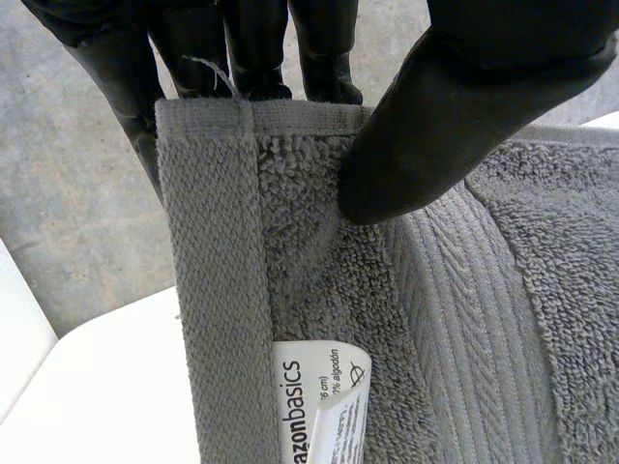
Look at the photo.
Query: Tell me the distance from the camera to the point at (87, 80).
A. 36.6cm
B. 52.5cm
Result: B.
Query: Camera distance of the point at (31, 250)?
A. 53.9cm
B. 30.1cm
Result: A.
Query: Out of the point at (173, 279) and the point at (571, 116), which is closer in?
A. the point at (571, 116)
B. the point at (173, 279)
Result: B.
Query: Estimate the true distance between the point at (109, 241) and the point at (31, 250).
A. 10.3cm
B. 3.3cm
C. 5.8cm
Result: A.
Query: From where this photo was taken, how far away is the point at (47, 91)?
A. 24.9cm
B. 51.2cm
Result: B.
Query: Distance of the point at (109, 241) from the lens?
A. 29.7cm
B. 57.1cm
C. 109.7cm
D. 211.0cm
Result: B.
